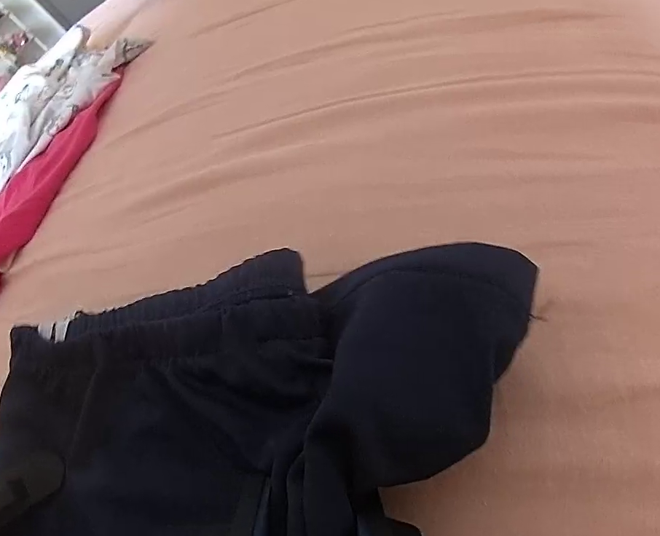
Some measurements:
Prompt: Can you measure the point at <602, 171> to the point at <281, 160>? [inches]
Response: 5.3 inches.

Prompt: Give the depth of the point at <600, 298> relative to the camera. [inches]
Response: 4.5 inches.

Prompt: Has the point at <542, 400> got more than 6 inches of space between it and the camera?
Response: No.

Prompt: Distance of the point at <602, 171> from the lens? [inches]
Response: 5.4 inches.

